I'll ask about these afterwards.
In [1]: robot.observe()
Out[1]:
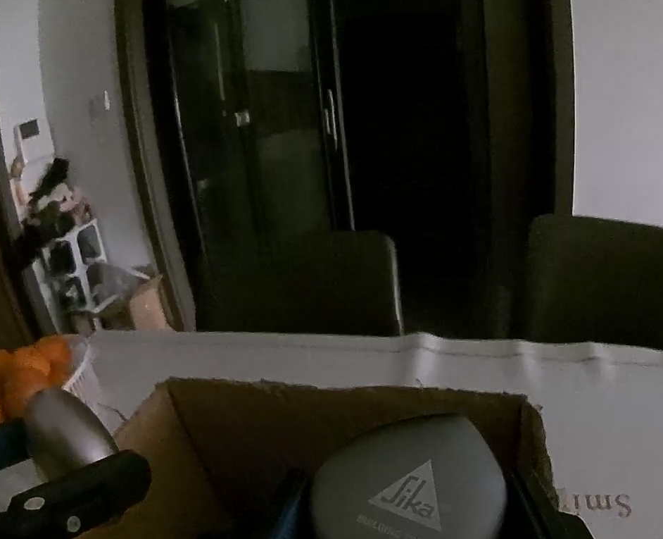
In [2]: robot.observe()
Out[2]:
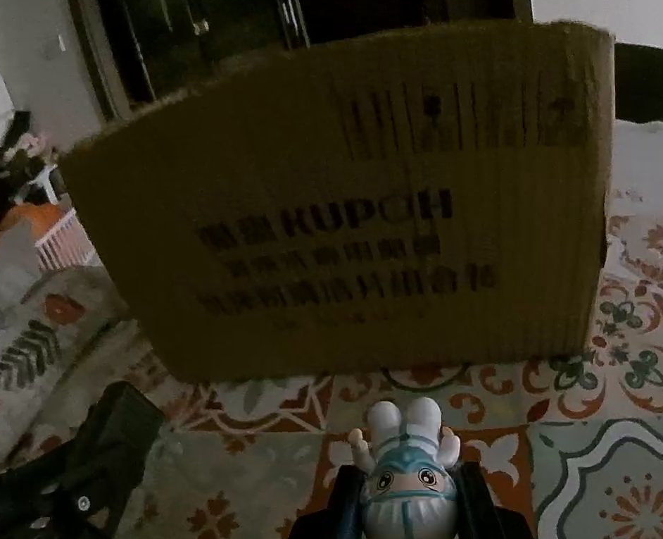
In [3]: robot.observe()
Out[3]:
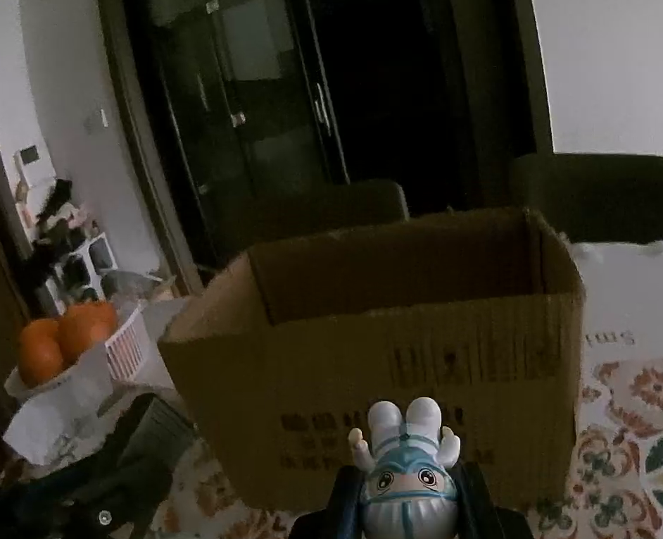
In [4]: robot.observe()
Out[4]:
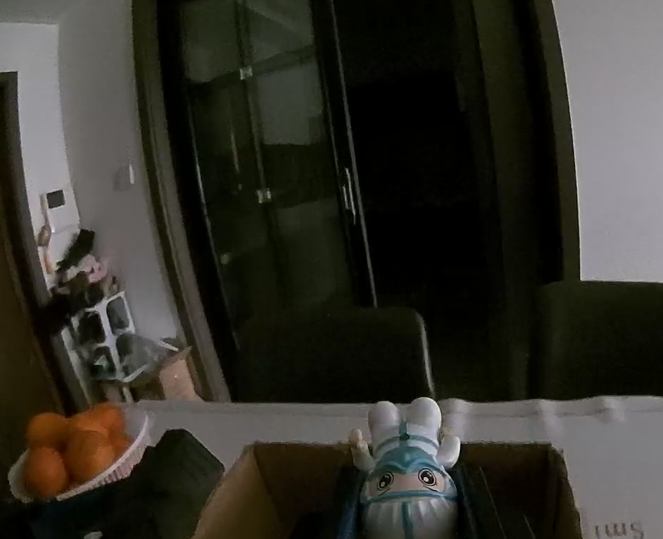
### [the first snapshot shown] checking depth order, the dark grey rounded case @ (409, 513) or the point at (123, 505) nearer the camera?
dark grey rounded case @ (409, 513)

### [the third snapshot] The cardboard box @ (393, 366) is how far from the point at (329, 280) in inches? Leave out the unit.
6.2

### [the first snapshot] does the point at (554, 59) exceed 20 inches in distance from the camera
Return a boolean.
True

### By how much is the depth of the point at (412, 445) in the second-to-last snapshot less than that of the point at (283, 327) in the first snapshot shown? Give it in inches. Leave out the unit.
22.0

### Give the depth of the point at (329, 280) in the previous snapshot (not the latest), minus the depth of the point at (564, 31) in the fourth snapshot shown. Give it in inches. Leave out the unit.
-27.6

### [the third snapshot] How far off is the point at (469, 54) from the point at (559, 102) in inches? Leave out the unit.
14.7

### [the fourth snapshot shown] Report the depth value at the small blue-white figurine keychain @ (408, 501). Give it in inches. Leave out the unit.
3.5

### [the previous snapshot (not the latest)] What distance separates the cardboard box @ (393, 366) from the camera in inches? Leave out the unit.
7.8

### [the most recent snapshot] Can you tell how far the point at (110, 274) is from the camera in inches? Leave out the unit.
73.8

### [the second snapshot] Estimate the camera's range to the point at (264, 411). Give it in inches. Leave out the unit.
8.3

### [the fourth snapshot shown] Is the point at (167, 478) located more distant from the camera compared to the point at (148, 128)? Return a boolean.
False

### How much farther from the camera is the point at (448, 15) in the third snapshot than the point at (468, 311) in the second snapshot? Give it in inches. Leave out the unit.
44.9

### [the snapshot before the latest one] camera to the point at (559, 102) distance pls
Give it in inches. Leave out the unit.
46.0

